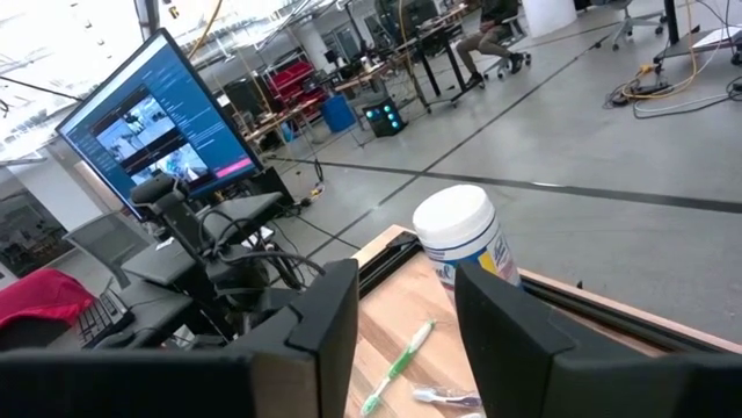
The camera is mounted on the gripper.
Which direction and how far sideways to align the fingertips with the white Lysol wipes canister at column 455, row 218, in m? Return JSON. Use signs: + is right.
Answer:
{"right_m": 0.093}
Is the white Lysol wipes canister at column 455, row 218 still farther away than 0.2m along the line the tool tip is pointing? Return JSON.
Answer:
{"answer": true}
